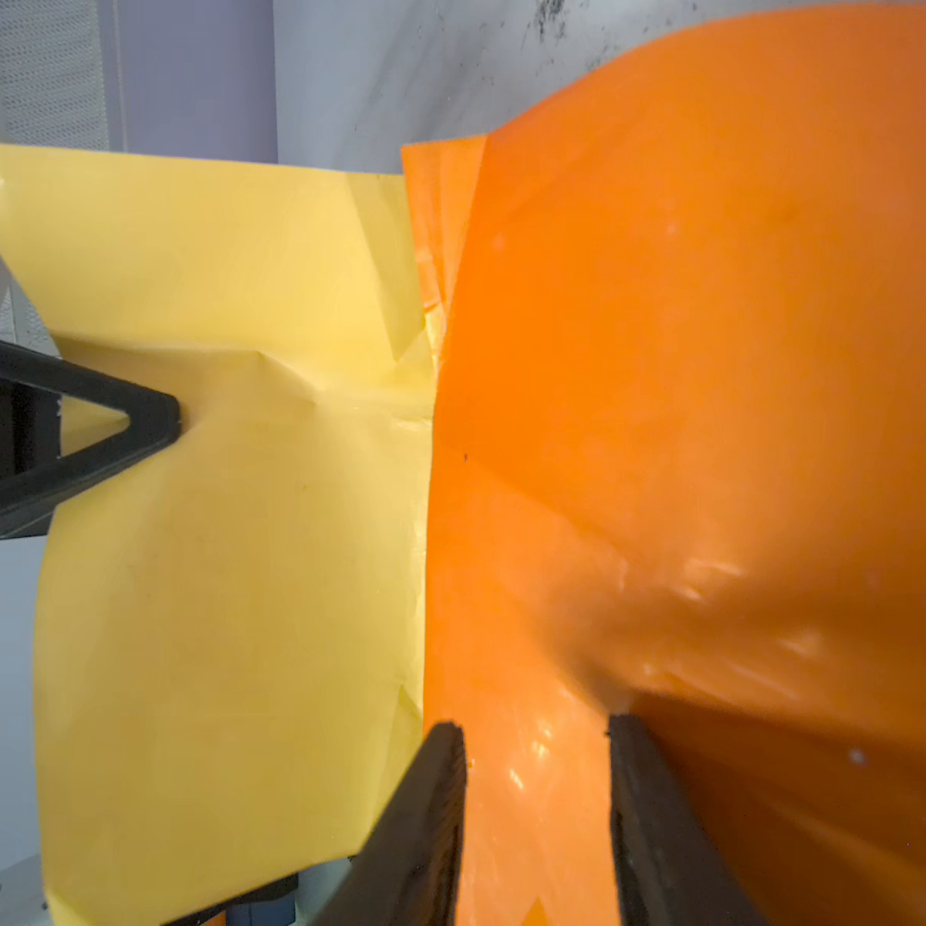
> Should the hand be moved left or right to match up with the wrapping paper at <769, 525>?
right
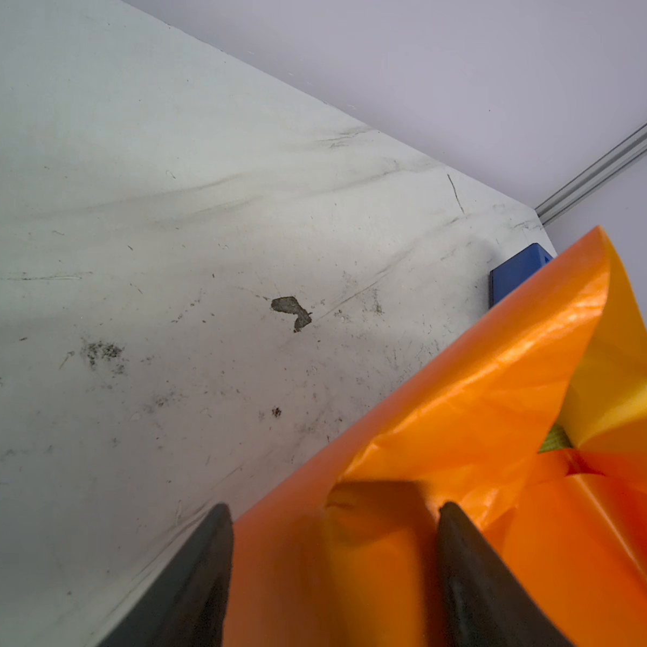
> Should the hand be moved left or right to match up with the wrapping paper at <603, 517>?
right
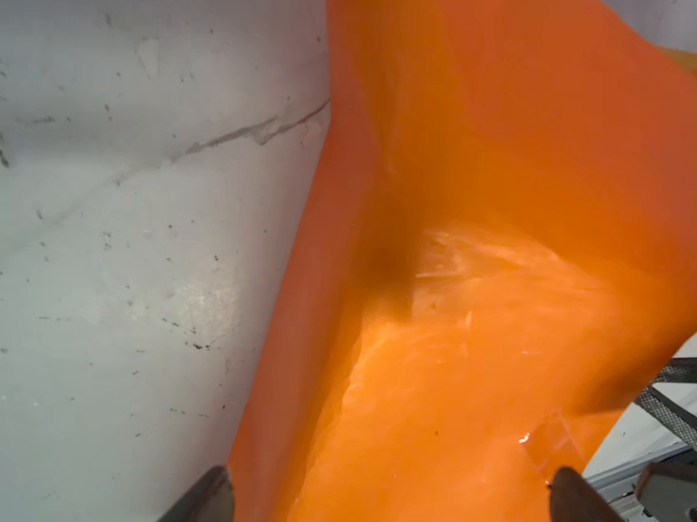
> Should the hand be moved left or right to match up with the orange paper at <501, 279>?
right
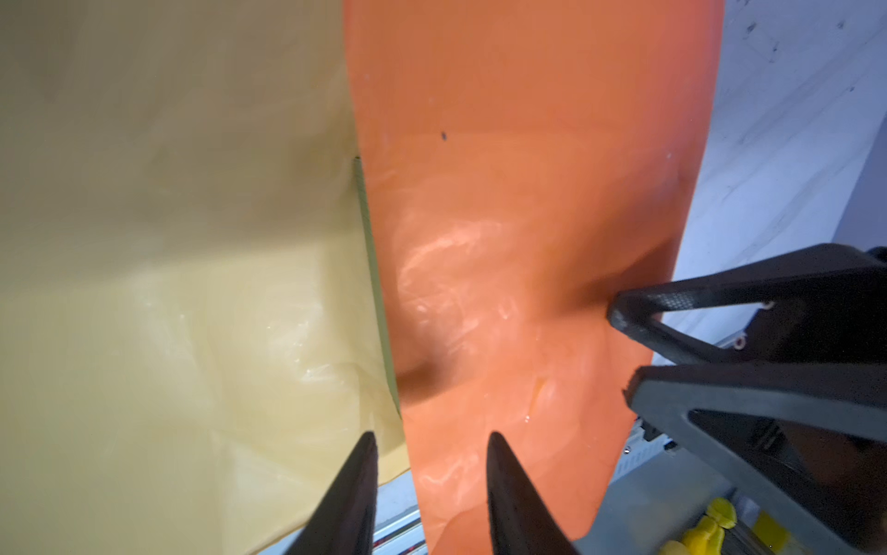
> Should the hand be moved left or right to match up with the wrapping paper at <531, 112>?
right
